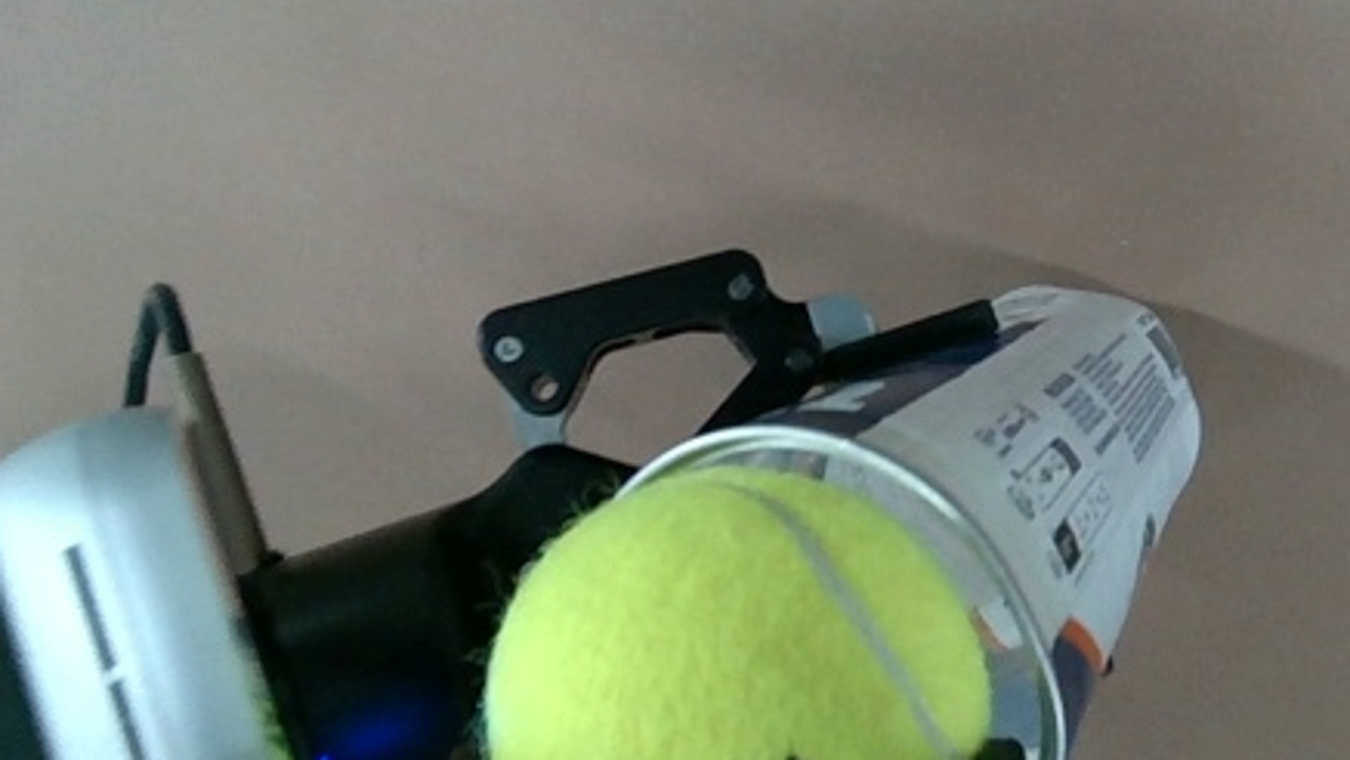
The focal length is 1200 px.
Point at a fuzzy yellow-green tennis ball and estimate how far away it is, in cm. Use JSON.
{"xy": [736, 715], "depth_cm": 12.2}
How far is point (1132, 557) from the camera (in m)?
0.22
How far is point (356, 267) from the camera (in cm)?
48.0
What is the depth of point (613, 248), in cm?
42.2
